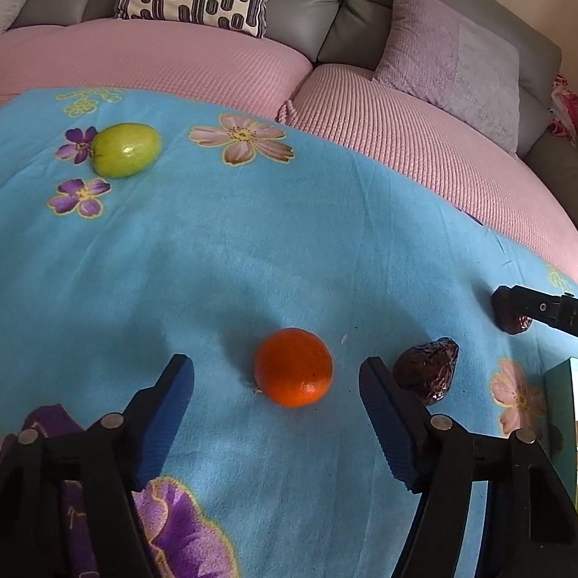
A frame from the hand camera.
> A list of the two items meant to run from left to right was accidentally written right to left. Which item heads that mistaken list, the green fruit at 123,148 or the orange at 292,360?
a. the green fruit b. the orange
b
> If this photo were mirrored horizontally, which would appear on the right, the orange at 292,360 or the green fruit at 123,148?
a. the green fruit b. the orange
a
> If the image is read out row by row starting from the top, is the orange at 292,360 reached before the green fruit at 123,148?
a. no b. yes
a
